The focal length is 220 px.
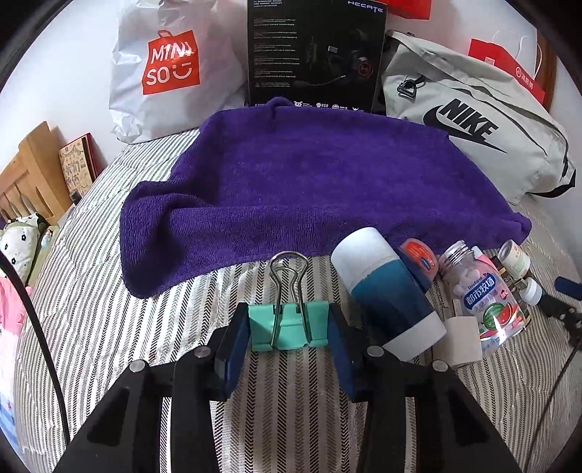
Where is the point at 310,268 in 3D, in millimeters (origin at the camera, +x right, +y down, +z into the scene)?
(15, 10, 147)

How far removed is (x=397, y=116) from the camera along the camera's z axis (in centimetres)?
30.1

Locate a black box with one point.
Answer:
[317,55]

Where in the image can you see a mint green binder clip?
[287,326]

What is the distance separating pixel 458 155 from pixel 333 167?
0.632 ft

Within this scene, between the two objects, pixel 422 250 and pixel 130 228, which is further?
pixel 422 250

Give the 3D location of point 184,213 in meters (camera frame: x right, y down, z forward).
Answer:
(-0.062, -0.024, 0.123)

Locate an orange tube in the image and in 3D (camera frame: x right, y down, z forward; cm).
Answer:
(418, 262), at (8.5, 0.6, 12.7)

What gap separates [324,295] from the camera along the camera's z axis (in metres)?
0.135

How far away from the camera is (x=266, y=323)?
0.375 ft

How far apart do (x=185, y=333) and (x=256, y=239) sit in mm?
72

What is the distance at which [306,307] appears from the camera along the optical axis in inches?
4.53

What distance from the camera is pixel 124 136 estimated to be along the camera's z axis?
0.866ft

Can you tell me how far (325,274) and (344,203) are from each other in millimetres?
70

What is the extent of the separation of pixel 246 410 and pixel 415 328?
93 millimetres

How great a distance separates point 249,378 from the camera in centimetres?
10.4

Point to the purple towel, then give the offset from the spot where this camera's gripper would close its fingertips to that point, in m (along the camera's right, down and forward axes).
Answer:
[309,182], offset (0.020, -0.098, 0.064)

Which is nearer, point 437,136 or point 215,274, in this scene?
point 215,274

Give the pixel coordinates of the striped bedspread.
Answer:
(109, 309)

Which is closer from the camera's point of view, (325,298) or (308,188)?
(325,298)

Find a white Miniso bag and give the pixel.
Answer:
[171, 69]

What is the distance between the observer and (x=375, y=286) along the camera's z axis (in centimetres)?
10.6

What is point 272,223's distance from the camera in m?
0.127
